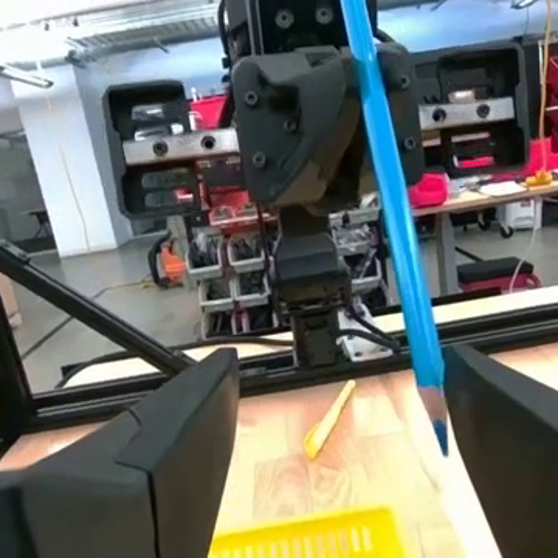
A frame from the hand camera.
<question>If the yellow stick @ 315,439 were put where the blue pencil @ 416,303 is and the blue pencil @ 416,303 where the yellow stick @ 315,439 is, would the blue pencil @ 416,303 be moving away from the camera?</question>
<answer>Yes.</answer>
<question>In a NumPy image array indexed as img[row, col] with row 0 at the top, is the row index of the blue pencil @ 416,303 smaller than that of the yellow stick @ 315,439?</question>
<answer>Yes.</answer>
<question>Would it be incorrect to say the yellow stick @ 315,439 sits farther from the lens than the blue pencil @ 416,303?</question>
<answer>No.</answer>
